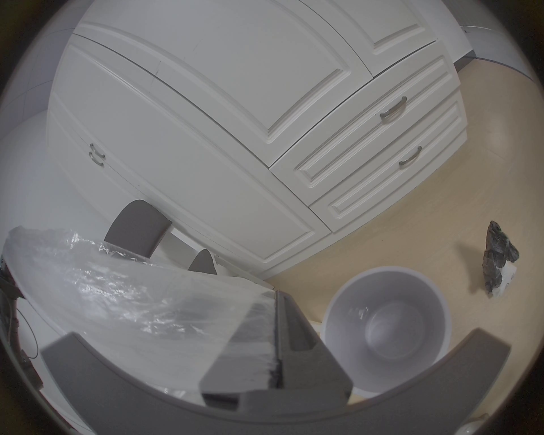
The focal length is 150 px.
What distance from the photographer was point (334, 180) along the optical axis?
0.428 m

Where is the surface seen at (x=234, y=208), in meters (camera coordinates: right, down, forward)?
(-0.131, -0.033, 0.508)

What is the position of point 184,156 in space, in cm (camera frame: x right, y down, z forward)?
(-26.9, -18.8, 38.7)

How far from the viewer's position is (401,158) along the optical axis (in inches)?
14.51

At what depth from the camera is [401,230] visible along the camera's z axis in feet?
1.377

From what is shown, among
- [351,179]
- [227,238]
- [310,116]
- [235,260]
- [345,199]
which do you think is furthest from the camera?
[235,260]

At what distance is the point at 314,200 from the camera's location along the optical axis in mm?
476

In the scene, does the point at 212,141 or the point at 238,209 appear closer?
the point at 212,141

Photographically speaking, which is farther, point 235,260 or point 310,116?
point 235,260

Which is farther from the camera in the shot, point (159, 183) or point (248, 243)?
point (248, 243)

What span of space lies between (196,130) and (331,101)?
37.0 cm

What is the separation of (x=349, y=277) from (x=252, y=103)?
63.5 centimetres

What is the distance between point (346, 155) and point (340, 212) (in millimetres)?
213

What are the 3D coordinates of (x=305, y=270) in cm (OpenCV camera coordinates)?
(15.8, 25.3, 67.0)

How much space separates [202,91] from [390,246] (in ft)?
2.449

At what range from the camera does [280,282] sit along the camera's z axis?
29.04 inches

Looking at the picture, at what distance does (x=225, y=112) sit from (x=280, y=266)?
2.282ft

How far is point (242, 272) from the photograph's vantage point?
26.06 inches

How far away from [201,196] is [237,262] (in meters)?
0.389

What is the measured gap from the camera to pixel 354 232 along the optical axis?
58.1 cm

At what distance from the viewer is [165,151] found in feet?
1.226

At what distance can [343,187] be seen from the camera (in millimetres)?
448

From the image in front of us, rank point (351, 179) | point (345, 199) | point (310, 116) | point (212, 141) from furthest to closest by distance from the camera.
point (345, 199)
point (351, 179)
point (212, 141)
point (310, 116)
